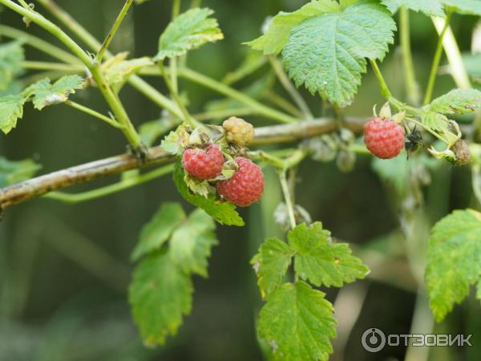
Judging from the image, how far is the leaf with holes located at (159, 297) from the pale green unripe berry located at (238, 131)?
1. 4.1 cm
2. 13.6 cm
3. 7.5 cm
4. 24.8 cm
2.
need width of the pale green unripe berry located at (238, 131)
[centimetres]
1.1 cm
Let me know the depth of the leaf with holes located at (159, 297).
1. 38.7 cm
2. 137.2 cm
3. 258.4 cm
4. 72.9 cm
1.
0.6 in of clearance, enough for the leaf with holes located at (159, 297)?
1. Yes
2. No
2.
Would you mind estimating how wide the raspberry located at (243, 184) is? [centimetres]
1.4 cm
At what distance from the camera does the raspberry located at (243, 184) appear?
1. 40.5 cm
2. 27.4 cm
2.
